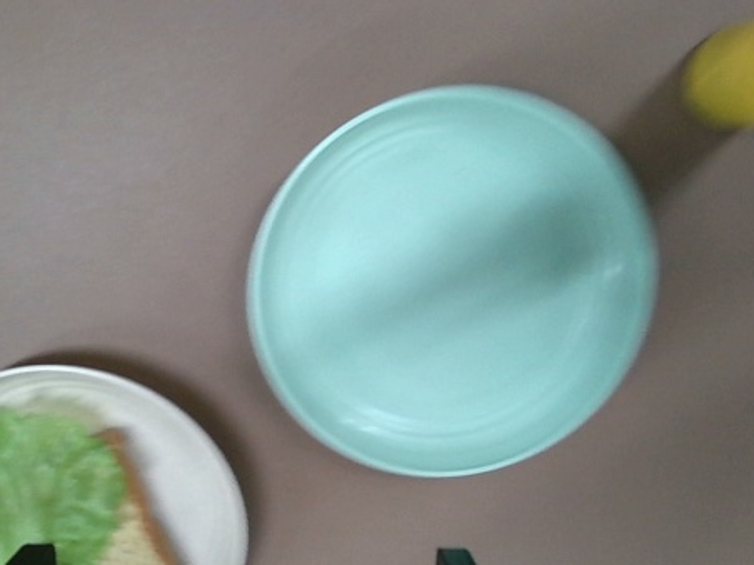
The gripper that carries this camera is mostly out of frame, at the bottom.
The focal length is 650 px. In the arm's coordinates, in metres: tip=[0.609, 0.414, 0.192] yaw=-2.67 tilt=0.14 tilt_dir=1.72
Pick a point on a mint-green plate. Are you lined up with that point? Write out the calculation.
Mint-green plate: pixel (452, 274)
Going straight down, the gripper lands at: (286, 361)
Error right in the picture ≈ 0.086 m
Error up in the picture ≈ 0.041 m
Picture right, in the arm's axes = (cos(yaw), sin(yaw)) = (cos(-2.67), sin(-2.67)) = (-0.891, -0.454)
Picture up, in the arm's axes = (-sin(yaw), cos(yaw)) = (0.454, -0.891)
Move = error right × picture right + error up × picture up = 0.086 × (-0.891, -0.454) + 0.041 × (0.454, -0.891) = (-0.058, -0.076) m
Target = tip + move = (0.609, 0.414) + (-0.058, -0.076) = (0.551, 0.338) m
Distance to move = √((-0.058)² + (-0.076)²) = 0.096 m
Lined up (within 0.02 m)? 0.096 ≥ 0.02, so no
